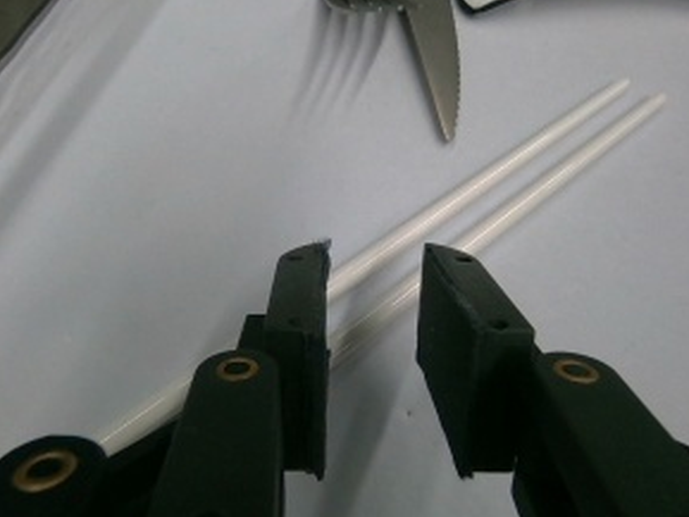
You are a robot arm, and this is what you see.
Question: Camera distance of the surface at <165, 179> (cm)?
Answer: 13.8

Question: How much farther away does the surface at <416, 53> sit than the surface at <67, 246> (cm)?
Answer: 2.7

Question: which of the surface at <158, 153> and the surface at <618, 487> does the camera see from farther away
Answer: surface at <158, 153>

